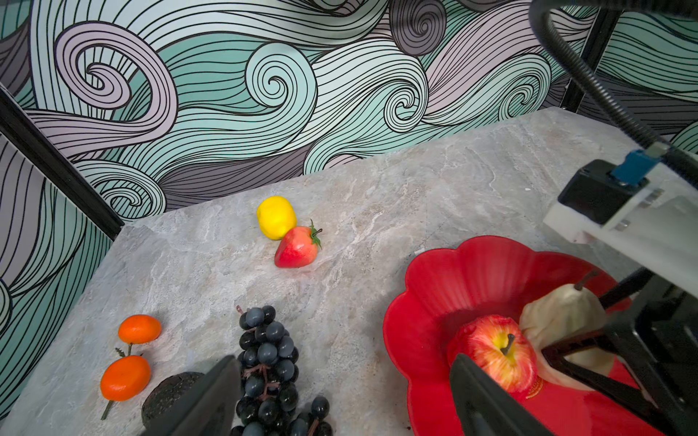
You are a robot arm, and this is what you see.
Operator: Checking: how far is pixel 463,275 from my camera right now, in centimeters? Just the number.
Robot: 30.8
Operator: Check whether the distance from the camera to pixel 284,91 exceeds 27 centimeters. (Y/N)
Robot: Y
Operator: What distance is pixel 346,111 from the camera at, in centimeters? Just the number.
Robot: 55.2
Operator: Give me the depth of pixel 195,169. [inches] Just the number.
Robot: 21.4
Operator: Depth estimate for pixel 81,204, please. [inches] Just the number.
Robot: 19.6
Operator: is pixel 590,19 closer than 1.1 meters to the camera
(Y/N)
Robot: Y
